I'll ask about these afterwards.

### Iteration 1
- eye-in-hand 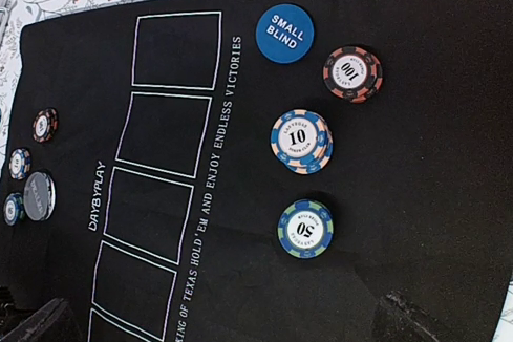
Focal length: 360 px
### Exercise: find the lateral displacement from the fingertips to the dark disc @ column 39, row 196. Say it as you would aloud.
Left: two hundred twenty-one millimetres.


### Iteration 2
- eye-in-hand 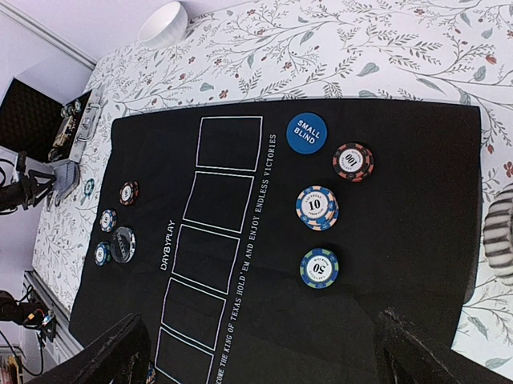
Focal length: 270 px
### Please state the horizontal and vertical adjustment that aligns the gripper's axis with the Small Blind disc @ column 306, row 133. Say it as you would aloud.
Right: fifty-five millimetres, then up: seventeen millimetres.


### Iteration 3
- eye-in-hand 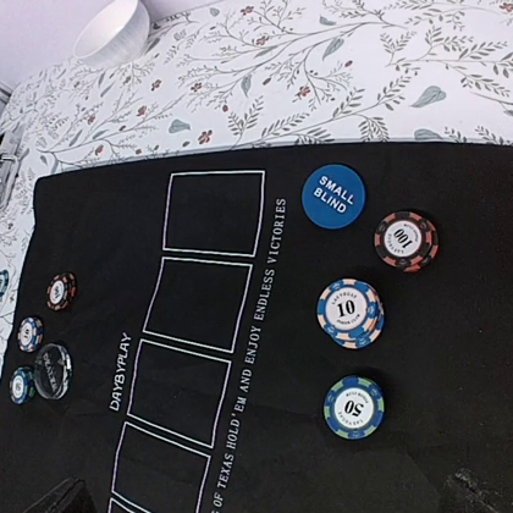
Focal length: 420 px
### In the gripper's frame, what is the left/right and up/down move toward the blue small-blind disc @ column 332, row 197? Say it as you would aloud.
Right: fifty-one millimetres, then up: twenty-two millimetres.

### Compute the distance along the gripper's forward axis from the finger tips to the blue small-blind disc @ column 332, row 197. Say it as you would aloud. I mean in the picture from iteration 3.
Two hundred thirty-eight millimetres.

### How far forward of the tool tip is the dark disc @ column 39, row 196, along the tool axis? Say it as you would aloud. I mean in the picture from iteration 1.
Two hundred sixty-four millimetres.

